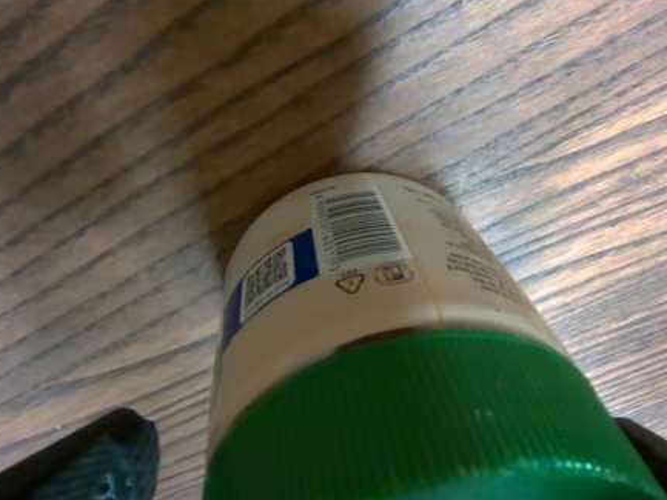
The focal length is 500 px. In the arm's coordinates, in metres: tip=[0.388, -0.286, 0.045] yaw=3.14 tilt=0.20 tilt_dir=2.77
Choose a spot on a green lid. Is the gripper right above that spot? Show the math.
Green lid: pixel (438, 436)
Going straight down, the gripper lands at: (336, 293)
Offset right in the picture ≈ 0.003 m
Offset up in the picture ≈ 0.034 m (measured in the arm's xy plane; from this camera angle, the point appears below the landing spot)
Picture right, in the arm's axes = (cos(yaw), sin(yaw)) = (cos(3.14), sin(3.14)) = (-1.000, 0.002)
Picture up, in the arm's axes = (-sin(yaw), cos(yaw)) = (-0.002, -1.000)
Move = offset right × picture right + offset up × picture up = 0.003 × (-1.000, 0.002) + 0.034 × (-0.002, -1.000) = (-0.003, -0.034) m
Goal = tip + move = (0.388, -0.286) + (-0.003, -0.034) = (0.385, -0.320) m
Length of the move = √((-0.003)² + (-0.034)²) = 0.034 m
Lined up (within 0.02 m)? 0.034 ≥ 0.02, so no
